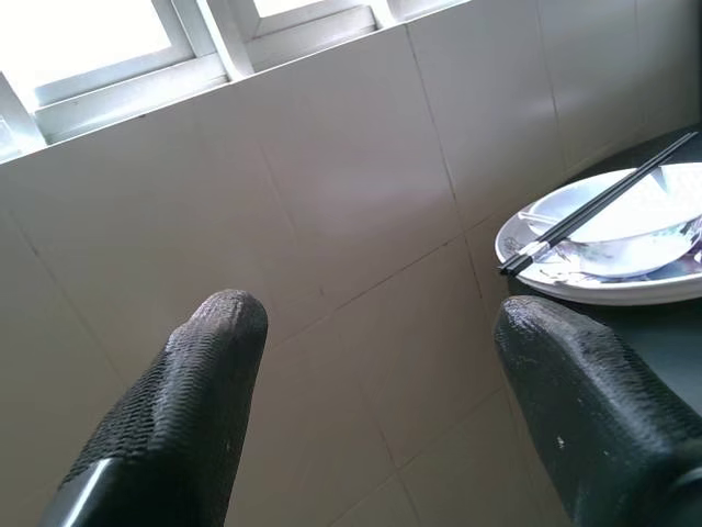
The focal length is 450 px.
(1) Check if pixel x=408, y=511 is closer to camera than pixel x=329, y=388. Answer yes or no.
Solution: No
(2) Given pixel x=66, y=119 and pixel x=397, y=289, return the one farther from the camera.
Solution: Pixel x=397, y=289
(3) How far are pixel x=565, y=389 and pixel x=408, y=511 from each other, in cm?
Solution: 61.1 centimeters
